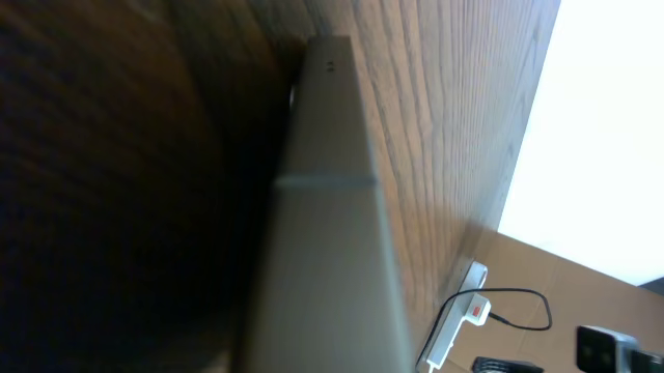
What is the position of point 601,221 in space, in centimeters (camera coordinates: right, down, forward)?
(56.1, 7.2, 70.4)

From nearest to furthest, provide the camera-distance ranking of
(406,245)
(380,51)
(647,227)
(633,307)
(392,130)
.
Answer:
(380,51)
(392,130)
(406,245)
(647,227)
(633,307)

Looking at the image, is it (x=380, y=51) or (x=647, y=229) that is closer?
(x=380, y=51)

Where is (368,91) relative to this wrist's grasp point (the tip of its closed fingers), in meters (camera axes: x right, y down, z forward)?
(0.011, -0.061, 0.001)

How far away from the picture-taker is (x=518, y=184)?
74.8cm

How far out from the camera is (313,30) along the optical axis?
0.229 feet

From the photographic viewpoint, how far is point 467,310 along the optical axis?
603 millimetres

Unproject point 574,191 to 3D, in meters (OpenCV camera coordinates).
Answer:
(0.470, 0.008, 0.656)

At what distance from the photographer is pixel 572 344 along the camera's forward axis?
898 mm

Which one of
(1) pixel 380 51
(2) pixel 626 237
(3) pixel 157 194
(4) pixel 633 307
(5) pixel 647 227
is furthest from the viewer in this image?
(4) pixel 633 307

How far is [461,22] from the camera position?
13.5 centimetres

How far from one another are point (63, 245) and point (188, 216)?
0.02m

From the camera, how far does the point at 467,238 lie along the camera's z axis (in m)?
0.45

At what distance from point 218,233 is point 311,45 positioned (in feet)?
0.14

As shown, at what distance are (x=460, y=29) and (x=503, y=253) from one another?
105.5cm

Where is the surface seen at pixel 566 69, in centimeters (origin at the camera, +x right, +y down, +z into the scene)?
(29.4, -14.9, 42.3)

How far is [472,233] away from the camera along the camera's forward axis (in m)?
0.47

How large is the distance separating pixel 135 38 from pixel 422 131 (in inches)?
4.73

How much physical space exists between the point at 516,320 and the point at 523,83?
2.787 ft

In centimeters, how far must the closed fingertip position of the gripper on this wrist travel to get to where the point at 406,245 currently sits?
10.8

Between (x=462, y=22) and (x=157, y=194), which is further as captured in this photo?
(x=462, y=22)

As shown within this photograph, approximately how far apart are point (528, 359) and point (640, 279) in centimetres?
35.2

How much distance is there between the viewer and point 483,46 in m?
0.17

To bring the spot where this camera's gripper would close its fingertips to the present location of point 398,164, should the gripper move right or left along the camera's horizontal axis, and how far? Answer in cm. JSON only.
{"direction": "right", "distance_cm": 2.7}

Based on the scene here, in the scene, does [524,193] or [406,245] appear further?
[524,193]

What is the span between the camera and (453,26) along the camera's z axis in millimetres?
131

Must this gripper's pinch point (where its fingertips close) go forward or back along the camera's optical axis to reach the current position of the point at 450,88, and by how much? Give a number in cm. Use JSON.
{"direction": "forward", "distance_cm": 6.0}
